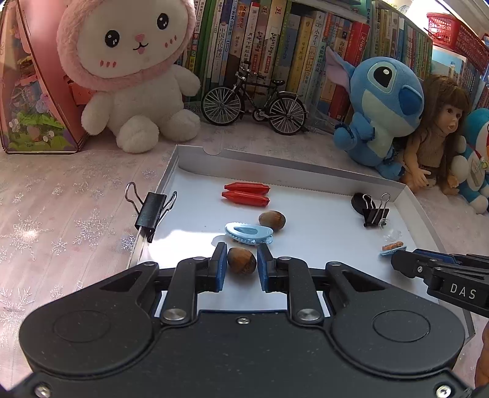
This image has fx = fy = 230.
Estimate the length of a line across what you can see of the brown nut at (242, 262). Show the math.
Real size: about 2.1 cm
Opposite edges: (242, 247), (242, 275)
Apparent size = 275 - 247 = 28 px
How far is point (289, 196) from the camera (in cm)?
24.1
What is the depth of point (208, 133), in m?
0.33
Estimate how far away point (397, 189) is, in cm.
25.9
